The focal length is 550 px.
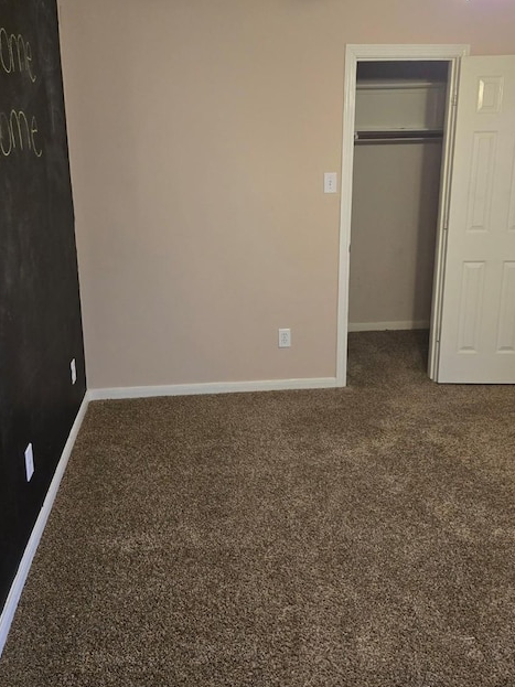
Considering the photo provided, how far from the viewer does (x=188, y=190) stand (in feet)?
10.7

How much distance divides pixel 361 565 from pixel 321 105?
2.48 meters

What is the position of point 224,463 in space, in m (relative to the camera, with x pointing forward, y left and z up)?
(2.81, 0.17, -0.60)

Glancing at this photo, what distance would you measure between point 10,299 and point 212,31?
202 centimetres

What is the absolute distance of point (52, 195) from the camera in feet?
8.88

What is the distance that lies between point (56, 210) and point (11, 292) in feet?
3.13

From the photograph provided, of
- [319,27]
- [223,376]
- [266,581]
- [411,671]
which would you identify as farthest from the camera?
[223,376]

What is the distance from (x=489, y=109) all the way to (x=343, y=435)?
2.11 meters

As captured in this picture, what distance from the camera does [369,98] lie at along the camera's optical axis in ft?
14.2

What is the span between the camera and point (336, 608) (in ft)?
6.29

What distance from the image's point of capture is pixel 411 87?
4.30m

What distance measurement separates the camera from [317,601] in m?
1.94

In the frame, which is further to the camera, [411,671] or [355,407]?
[355,407]

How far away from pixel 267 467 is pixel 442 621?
1.11m

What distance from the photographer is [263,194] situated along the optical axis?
332 cm

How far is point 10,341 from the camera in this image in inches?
77.6

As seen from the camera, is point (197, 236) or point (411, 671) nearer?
point (411, 671)

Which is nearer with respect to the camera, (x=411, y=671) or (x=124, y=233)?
(x=411, y=671)

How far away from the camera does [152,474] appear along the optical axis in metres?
2.72

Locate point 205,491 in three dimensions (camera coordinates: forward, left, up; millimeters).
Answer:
(2583, 238, -674)

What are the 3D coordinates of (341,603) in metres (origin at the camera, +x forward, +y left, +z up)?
(1.93, -0.28, -0.88)

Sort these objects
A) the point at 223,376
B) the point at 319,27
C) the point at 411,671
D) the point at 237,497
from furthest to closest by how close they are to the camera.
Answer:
the point at 223,376
the point at 319,27
the point at 237,497
the point at 411,671

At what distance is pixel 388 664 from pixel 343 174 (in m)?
2.56
